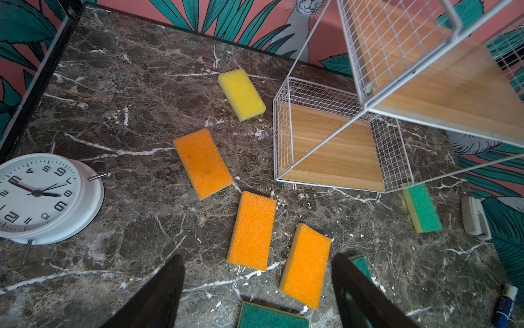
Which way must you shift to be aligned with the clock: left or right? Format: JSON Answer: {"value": "left"}
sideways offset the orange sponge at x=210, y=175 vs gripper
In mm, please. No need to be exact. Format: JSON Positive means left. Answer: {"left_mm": 87}
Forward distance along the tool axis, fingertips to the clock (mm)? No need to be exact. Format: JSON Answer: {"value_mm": 131}
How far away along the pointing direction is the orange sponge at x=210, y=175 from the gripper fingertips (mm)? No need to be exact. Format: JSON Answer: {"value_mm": 228}
